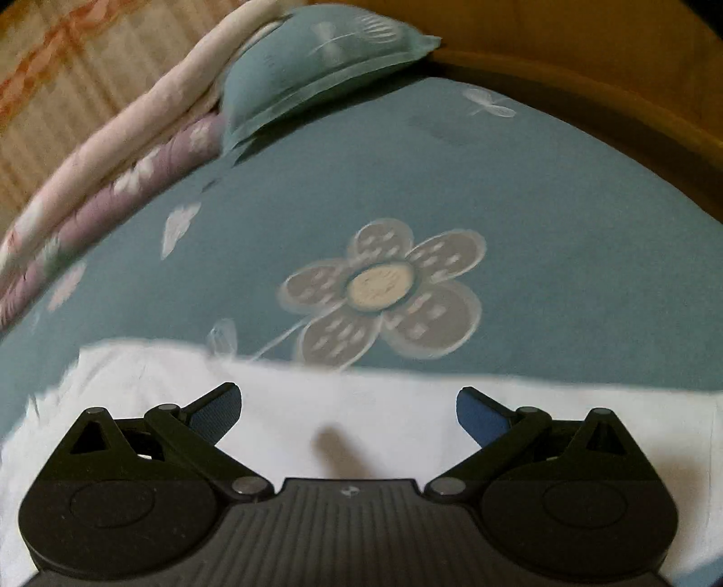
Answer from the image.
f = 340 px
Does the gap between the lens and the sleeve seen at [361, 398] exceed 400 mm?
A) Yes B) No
B
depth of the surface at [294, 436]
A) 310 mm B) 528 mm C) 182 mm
C
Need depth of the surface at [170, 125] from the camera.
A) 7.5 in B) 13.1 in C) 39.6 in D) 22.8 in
D
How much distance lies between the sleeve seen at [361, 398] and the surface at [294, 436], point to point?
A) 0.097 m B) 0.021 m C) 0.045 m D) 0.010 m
C
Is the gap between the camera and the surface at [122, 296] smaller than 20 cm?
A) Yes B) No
B
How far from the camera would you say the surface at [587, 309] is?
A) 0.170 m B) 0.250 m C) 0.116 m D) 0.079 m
A
